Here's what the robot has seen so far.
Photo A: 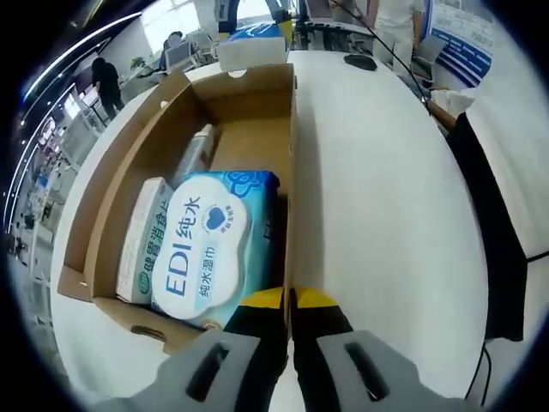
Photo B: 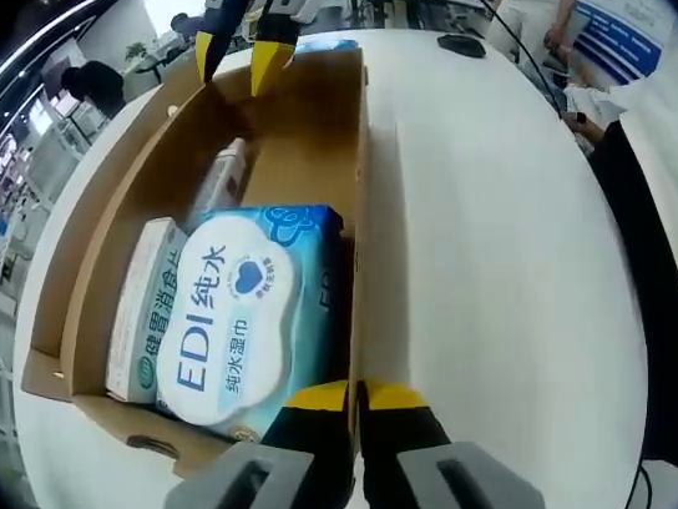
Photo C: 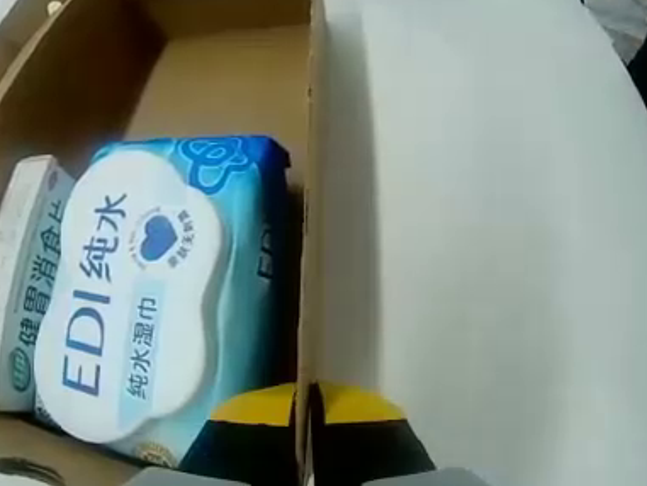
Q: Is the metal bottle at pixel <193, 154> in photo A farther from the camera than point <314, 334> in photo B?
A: yes
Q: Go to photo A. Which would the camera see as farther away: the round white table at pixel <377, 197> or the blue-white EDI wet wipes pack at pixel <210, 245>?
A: the round white table
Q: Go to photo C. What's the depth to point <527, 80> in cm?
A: around 20.6 cm
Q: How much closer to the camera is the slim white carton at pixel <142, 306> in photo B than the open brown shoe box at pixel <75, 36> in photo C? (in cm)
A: 3.4 cm
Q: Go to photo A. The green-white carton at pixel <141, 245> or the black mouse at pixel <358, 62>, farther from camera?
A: the black mouse
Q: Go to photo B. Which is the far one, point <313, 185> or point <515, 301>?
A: point <313, 185>
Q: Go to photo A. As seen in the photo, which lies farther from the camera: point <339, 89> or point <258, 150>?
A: point <339, 89>
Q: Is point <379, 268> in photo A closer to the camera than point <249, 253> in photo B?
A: no
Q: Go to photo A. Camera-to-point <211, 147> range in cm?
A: around 22.6 cm
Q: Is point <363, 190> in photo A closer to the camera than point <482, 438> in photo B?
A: no
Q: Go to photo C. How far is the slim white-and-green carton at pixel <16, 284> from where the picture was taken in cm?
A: around 10.6 cm
